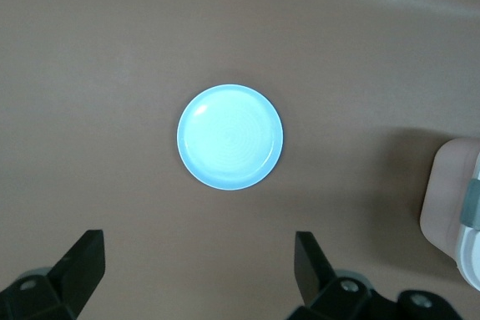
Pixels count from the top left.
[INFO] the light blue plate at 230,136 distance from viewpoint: 581 millimetres
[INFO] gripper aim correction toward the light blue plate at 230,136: right by 29 millimetres / up by 9 millimetres
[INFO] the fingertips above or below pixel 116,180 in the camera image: below
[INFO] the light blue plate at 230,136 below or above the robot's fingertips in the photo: above
